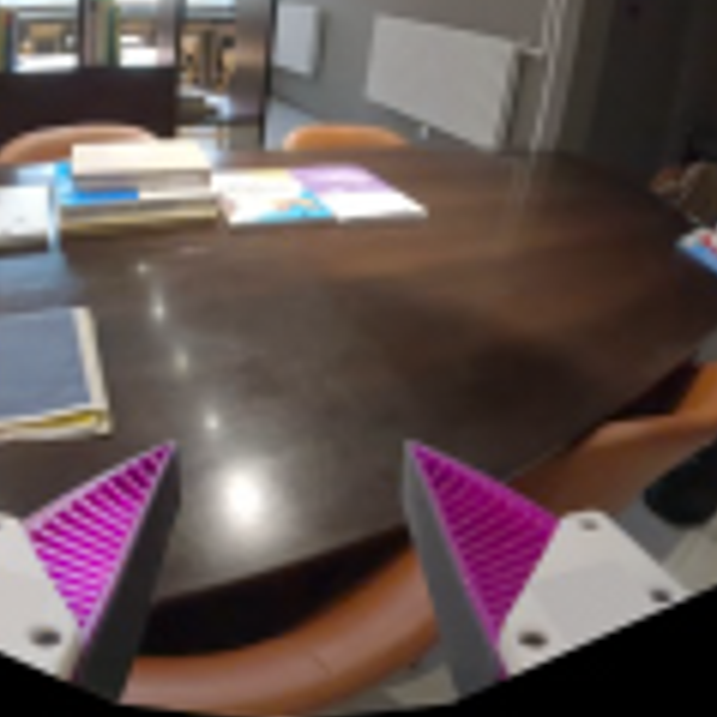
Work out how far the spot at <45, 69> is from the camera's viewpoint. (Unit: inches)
Roughly 52.6 in from the viewpoint.
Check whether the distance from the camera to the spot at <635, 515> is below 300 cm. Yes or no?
Yes.
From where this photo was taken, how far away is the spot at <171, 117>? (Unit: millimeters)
That's 1663 mm.
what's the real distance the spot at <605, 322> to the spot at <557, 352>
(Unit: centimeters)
Looks like 15.6 cm.
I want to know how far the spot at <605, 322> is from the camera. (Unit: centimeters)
75.9 cm or so.
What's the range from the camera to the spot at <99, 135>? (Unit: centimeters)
About 101.7 cm.
